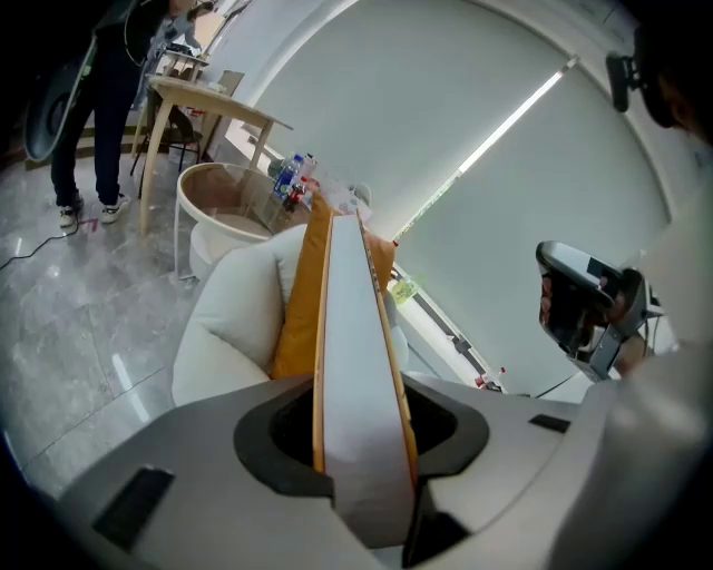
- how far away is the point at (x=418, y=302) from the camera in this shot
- Somewhere near 107.8 cm.
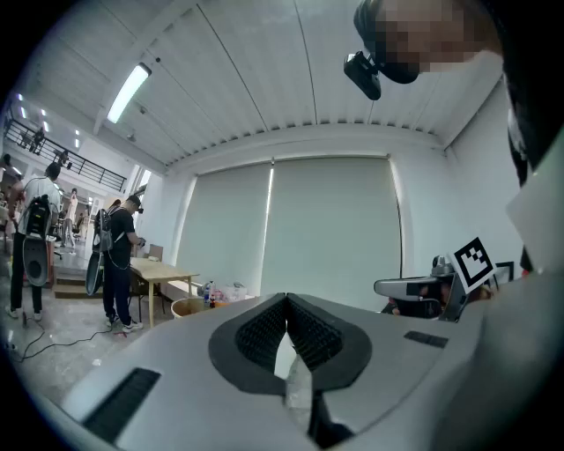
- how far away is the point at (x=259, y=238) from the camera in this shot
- Somewhere near 177.0 cm.
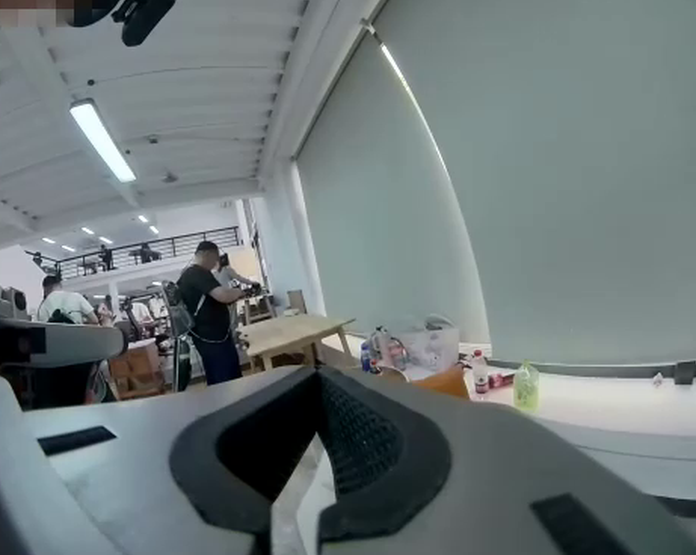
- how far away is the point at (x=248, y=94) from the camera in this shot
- Somewhere near 160.0 cm.
